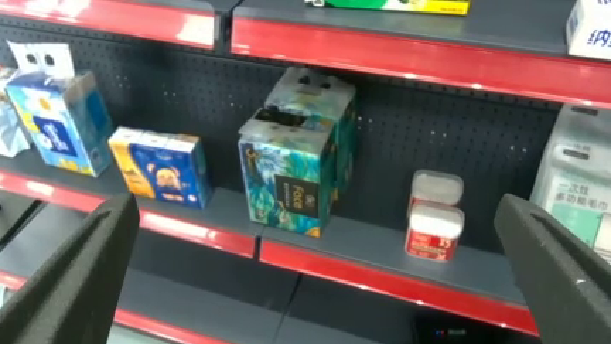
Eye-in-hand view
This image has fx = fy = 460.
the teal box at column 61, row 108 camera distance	80cm
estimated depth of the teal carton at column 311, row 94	77cm
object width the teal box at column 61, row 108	15cm
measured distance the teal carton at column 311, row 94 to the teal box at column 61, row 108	44cm
